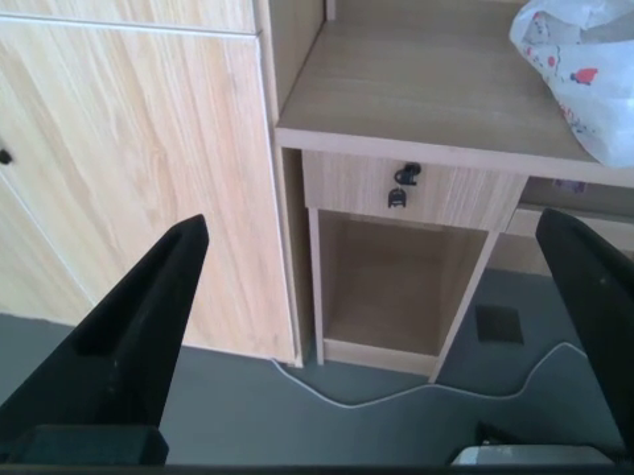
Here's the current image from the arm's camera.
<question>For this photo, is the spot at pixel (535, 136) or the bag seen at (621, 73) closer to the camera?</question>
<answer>the bag seen at (621, 73)</answer>
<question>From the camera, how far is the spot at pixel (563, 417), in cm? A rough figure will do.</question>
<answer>approximately 95 centimeters</answer>
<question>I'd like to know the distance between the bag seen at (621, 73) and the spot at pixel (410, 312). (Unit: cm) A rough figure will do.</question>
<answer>approximately 68 centimeters</answer>
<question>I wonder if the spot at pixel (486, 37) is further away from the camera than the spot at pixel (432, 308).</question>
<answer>no</answer>
